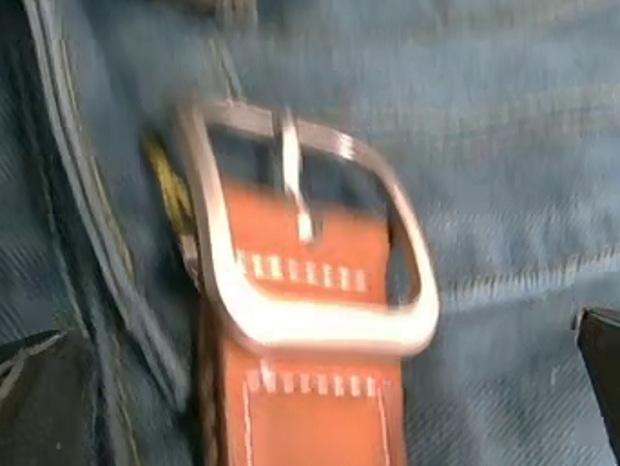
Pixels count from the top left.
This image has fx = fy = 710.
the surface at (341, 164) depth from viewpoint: 0.131 meters.
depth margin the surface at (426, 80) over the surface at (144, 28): 0.027 meters.
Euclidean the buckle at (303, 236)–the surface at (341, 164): 0.026 meters.
